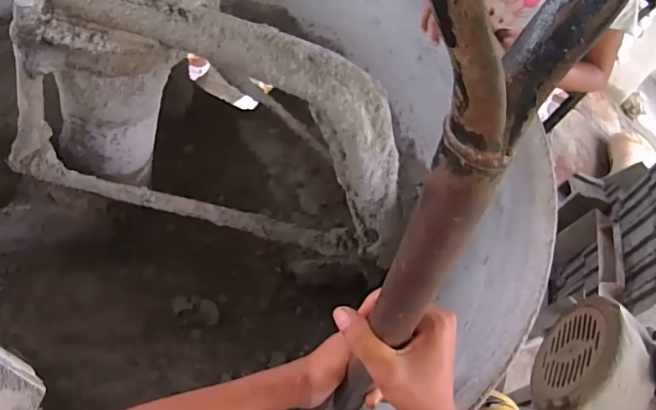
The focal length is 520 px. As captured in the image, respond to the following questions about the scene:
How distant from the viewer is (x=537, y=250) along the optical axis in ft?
2.122

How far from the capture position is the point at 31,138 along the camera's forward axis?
683mm

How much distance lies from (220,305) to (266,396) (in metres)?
0.518

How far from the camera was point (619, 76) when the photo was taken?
3032 mm

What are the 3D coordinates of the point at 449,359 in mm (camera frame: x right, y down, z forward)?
(97, 113, 378)

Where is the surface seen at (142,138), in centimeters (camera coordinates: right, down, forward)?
(-29.9, -11.8, 81.0)

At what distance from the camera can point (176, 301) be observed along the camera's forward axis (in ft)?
2.950

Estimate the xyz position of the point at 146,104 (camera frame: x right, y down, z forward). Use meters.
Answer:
(-0.260, -0.156, 0.723)

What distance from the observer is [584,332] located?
857mm

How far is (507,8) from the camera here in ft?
3.078

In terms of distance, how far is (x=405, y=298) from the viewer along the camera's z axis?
1.036ft

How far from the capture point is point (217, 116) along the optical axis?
1.195m

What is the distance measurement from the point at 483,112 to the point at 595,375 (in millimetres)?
748

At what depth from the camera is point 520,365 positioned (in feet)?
6.129
